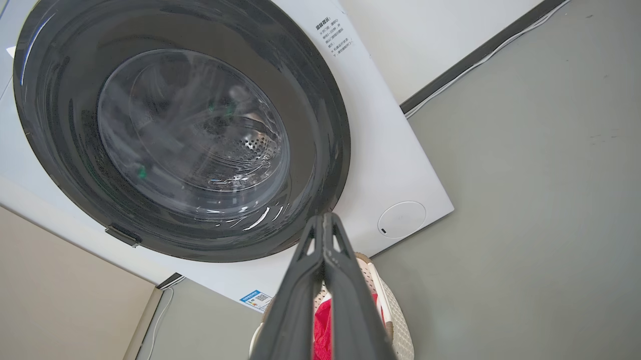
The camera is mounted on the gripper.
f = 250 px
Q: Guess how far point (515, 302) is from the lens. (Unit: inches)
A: 15.5
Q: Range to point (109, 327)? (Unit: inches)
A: 40.3
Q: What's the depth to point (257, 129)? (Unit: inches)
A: 16.5
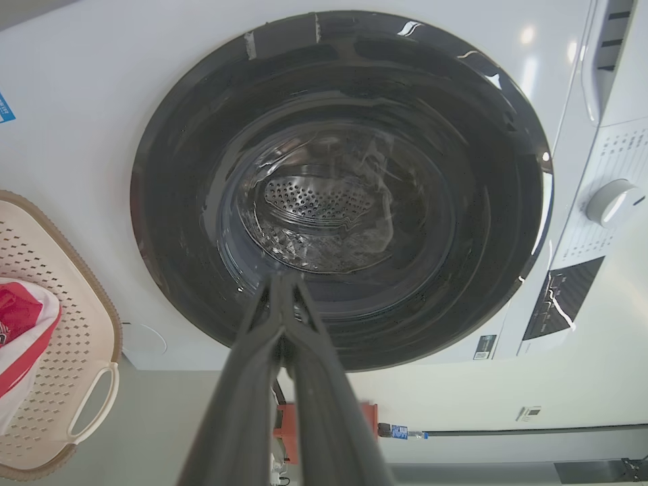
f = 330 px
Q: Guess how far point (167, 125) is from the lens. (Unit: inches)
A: 12.5
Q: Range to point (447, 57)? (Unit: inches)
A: 11.1
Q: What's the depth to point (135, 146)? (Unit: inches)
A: 14.1
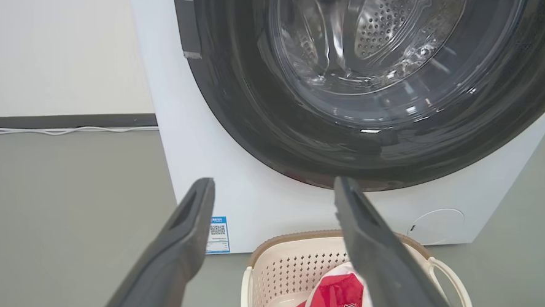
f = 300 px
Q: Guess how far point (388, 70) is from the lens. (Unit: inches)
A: 16.4
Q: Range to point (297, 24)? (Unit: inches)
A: 14.5
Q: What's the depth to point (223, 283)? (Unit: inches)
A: 23.6
